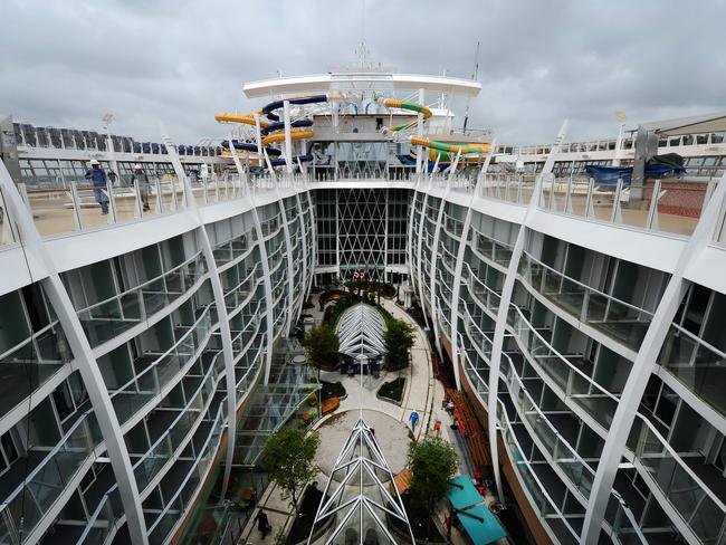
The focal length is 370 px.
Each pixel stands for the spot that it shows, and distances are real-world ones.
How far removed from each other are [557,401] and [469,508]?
231 inches

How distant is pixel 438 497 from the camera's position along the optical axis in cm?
1395

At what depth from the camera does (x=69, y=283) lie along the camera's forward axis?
25.8 ft

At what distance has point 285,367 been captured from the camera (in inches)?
866

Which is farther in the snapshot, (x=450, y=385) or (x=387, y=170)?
(x=387, y=170)

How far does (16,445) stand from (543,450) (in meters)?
12.4

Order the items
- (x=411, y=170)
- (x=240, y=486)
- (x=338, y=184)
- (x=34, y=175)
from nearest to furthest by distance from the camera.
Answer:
(x=34, y=175), (x=240, y=486), (x=338, y=184), (x=411, y=170)

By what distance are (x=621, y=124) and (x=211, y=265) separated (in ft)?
117

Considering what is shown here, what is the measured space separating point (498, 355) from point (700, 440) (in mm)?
6566

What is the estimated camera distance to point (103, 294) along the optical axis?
28.6ft

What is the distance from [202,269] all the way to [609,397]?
12.3m

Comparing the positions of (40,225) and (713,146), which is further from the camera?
(713,146)

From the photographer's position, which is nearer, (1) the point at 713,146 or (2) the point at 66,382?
(2) the point at 66,382

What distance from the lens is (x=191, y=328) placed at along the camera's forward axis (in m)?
11.5

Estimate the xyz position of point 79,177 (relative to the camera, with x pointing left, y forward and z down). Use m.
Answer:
(5.80, 7.59, -1.96)

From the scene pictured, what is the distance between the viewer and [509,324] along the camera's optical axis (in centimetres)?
1347

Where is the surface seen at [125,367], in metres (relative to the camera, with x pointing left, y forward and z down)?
(6.04, 9.44, 2.43)

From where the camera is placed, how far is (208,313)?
1339cm

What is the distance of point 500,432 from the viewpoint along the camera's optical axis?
47.4 ft

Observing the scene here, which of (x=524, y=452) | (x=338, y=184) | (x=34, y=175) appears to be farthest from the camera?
(x=338, y=184)

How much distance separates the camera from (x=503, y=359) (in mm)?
14492

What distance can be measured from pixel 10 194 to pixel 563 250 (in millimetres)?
12010

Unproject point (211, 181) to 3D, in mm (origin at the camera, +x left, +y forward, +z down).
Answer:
(5923, 14516, -3562)
